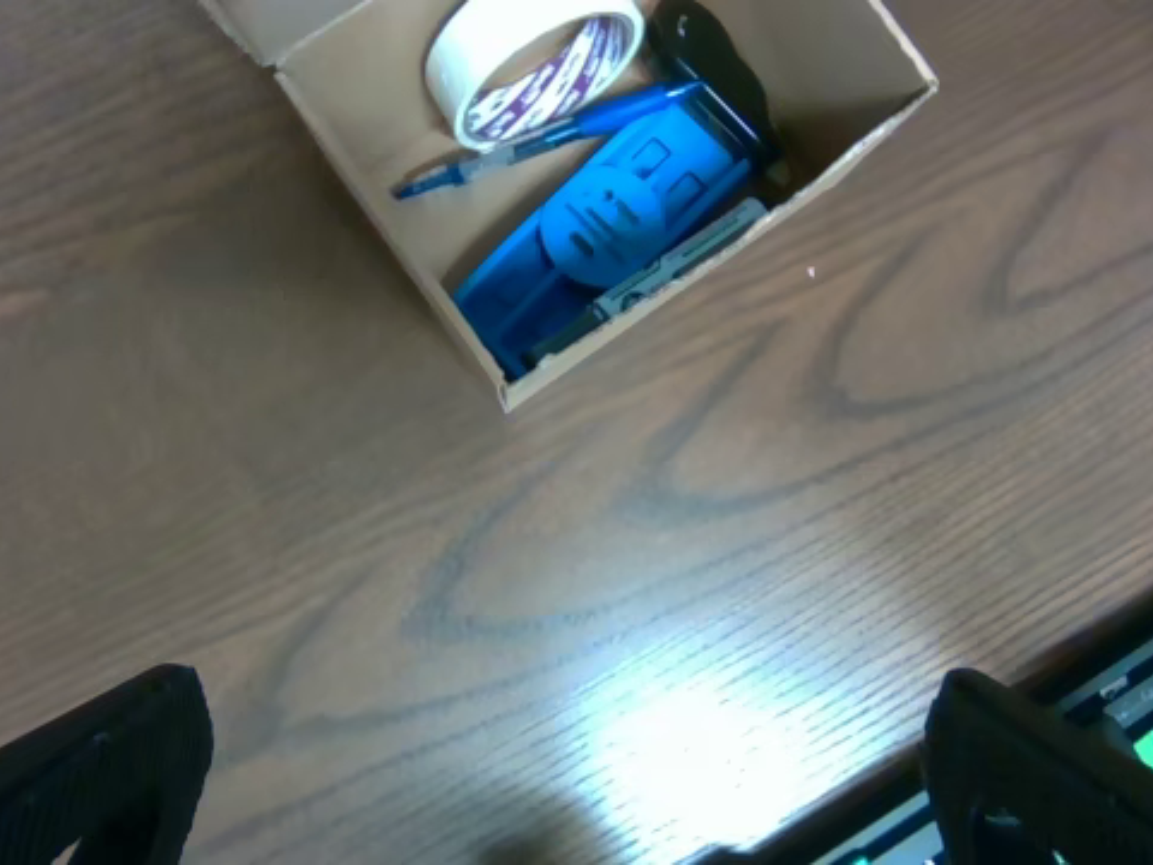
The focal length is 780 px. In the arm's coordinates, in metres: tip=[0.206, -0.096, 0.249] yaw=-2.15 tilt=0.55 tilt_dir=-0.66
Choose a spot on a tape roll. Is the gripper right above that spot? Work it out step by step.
Tape roll: pixel (532, 99)
Going straight down, the gripper lands at: (528, 563)
Gap right in the image ≈ -0.002 m
Gap up in the image ≈ 0.198 m
Image right, in the arm's axes = (cos(yaw), sin(yaw)) = (cos(-2.15), sin(-2.15)) = (-0.547, -0.837)
Image up, in the arm's axes = (-sin(yaw), cos(yaw)) = (0.837, -0.547)
Move = gap right * image right + gap up * image up = -0.002 * (-0.547, -0.837) + 0.198 * (0.837, -0.547) = (0.167, -0.107) m
New position = tip + move = (0.206, -0.096) + (0.167, -0.107) = (0.373, -0.203) m
Length of the move = sqrt(0.167^2 + (-0.107)^2) = 0.198 m
Lined up (within 0.02 m)? 0.198 >= 0.02, so no
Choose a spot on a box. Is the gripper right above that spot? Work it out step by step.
Box: pixel (829, 51)
Going straight down, the gripper lands at: (528, 563)
Gap right in the image ≈ 0.114 m
Gap up in the image ≈ 0.205 m
Image right, in the arm's axes = (cos(yaw), sin(yaw)) = (cos(-2.15), sin(-2.15)) = (-0.547, -0.837)
Image up, in the arm's axes = (-sin(yaw), cos(yaw)) = (0.837, -0.547)
Move = gap right * image right + gap up * image up = 0.114 * (-0.547, -0.837) + 0.205 * (0.837, -0.547) = (0.109, -0.208) m
New position = tip + move = (0.206, -0.096) + (0.109, -0.208) = (0.315, -0.304) m
Length of the move = sqrt(0.109^2 + (-0.208)^2) = 0.235 m
Lined up (within 0.02 m)? 0.235 >= 0.02, so no
